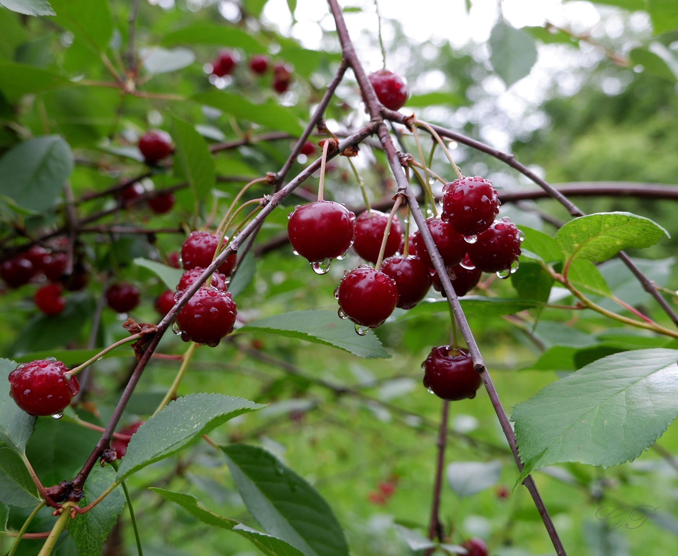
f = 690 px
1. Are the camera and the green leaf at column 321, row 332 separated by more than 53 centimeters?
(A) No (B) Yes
A
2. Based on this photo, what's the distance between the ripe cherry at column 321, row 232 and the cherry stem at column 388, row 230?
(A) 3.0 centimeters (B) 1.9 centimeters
B
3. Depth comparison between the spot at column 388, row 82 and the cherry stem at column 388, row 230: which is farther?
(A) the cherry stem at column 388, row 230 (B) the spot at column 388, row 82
B
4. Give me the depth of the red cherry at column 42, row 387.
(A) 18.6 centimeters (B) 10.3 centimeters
A
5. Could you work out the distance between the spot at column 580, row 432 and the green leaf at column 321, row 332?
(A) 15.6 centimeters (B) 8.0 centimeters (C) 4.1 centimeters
B
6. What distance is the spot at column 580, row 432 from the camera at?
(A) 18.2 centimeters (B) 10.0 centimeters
A
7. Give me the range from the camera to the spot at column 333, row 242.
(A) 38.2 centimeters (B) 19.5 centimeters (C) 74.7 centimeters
B
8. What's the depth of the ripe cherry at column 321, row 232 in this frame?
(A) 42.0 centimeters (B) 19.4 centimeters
B
